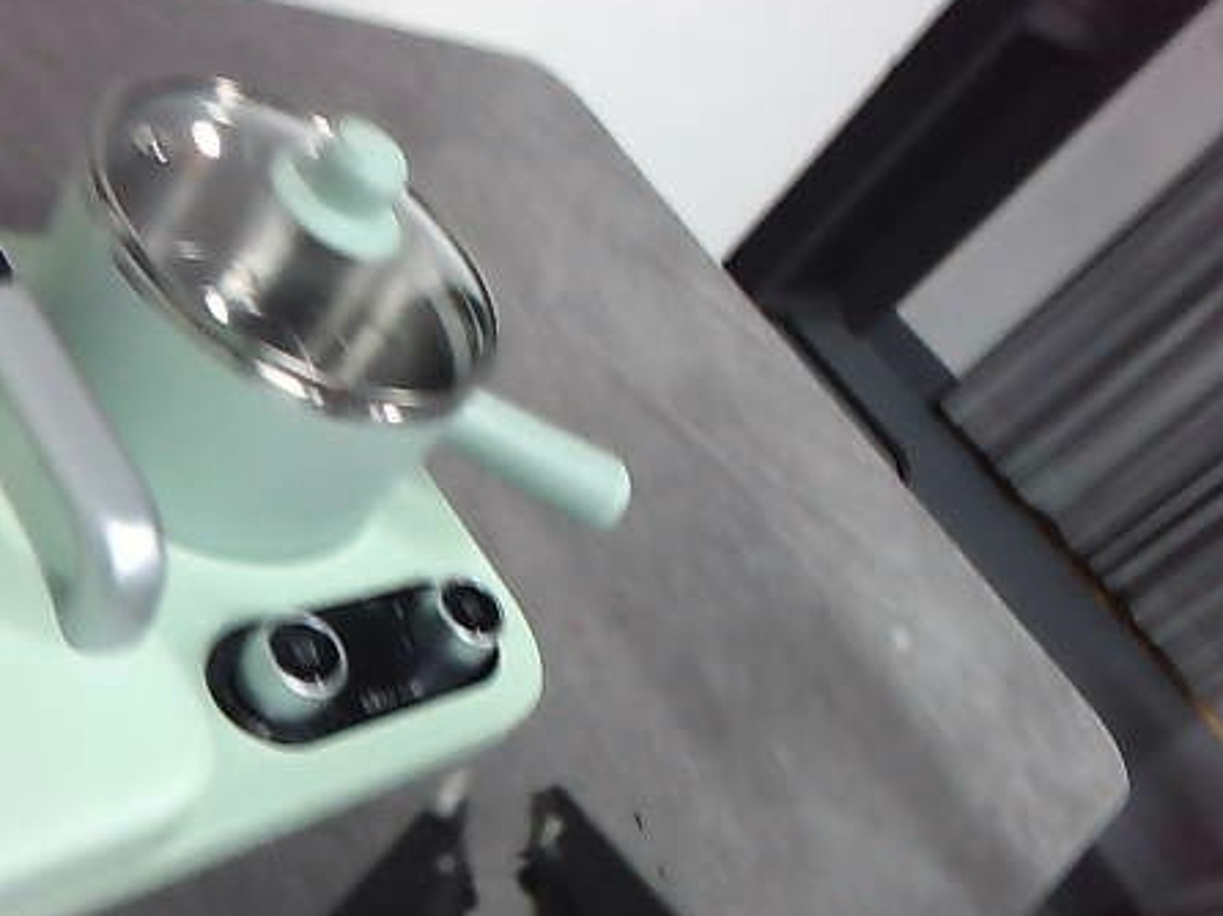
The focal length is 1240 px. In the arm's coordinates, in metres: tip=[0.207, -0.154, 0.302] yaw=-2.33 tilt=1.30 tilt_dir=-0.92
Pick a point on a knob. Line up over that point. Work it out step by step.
Knob: pixel (294, 656)
Spot straight below the gripper: below the image
Error right in the image ≈ 0.034 m
Error up in the image ≈ 0.216 m
Image right, in the arm's axes = (cos(yaw), sin(yaw)) = (cos(-2.33), sin(-2.33)) = (-0.688, -0.725)
Image up, in the arm's axes = (-sin(yaw), cos(yaw)) = (0.725, -0.688)
Move = error right × image right + error up × image up = 0.034 × (-0.688, -0.725) + 0.216 × (0.725, -0.688) = (0.133, -0.173) m
Target = tip + move = (0.207, -0.154) + (0.133, -0.173) = (0.340, -0.327) m
Distance to move = √(0.133² + (-0.173)²) = 0.218 m
Lined up before moving (within 0.02 m)? 0.218 ≥ 0.02, so no
